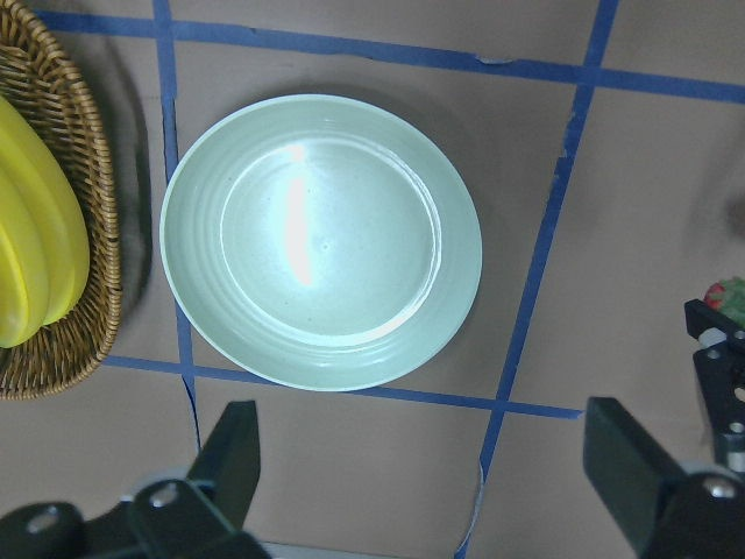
Prompt: In the image from the wrist camera, what shift lines the gripper up on the plate @ (321, 235)?
Response: 54mm left and 26mm up

Prompt: Tell me how much farther the gripper must advance to line up with the plate @ (321, 235).
Response: 193mm

